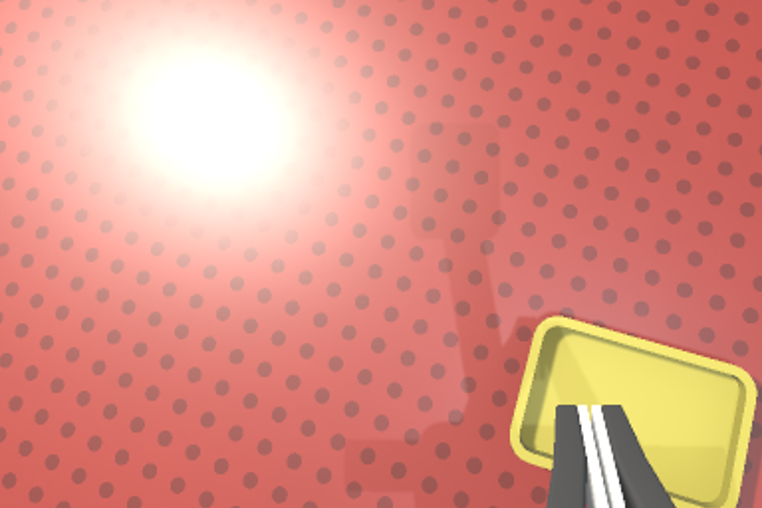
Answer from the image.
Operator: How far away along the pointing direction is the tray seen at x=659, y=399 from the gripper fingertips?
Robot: 3.9 in
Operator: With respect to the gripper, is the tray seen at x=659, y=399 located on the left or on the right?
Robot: Right
